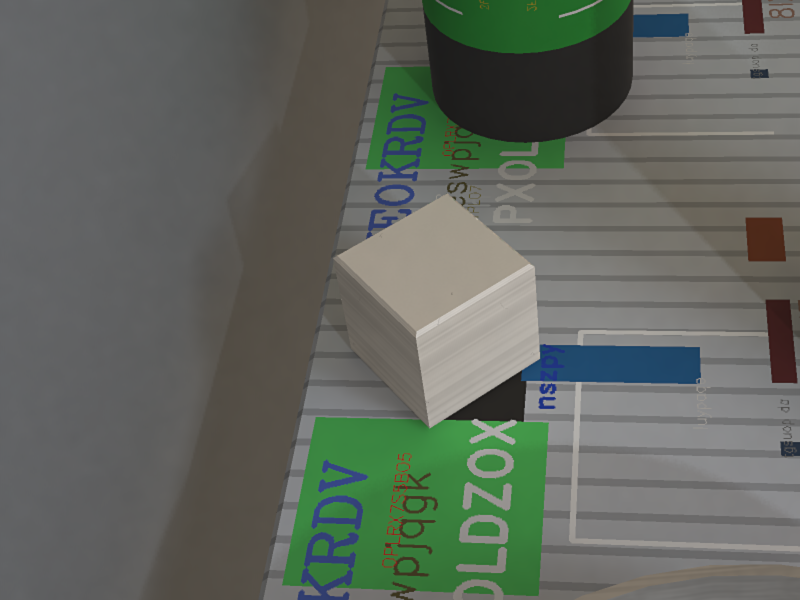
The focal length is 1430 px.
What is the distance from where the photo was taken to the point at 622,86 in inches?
20.56

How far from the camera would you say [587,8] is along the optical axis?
18.98 inches

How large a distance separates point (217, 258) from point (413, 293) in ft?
0.398

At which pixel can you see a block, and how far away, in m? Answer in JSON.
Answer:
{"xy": [439, 308], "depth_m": 0.407}

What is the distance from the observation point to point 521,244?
18.99 inches

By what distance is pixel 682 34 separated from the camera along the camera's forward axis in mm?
552

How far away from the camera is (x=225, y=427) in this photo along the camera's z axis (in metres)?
0.523

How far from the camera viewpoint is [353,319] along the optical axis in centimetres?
44.0

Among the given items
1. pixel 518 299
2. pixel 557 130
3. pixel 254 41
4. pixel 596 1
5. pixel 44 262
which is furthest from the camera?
pixel 254 41

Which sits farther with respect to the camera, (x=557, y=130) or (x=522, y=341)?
(x=557, y=130)

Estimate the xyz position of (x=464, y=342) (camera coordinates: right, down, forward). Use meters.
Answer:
(0.019, 0.012, 0.416)

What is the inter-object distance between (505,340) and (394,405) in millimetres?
41

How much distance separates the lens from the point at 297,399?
0.636m

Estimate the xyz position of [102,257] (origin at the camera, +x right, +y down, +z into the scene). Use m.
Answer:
(-0.083, -0.012, 0.400)

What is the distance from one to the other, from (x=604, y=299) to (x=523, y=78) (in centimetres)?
8.8

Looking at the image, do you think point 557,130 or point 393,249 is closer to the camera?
point 393,249

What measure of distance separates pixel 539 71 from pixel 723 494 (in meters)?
0.168

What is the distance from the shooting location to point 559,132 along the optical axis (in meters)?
0.516
